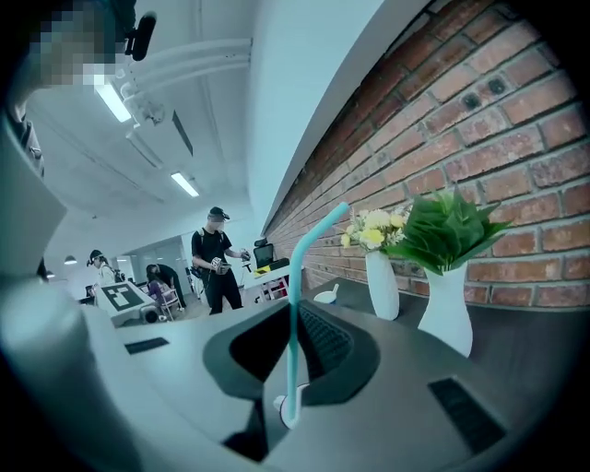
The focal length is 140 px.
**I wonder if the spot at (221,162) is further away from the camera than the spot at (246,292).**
No

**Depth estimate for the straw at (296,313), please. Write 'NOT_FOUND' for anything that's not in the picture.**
4.0 in

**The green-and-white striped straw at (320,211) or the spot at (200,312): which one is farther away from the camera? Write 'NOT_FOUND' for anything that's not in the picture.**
NOT_FOUND

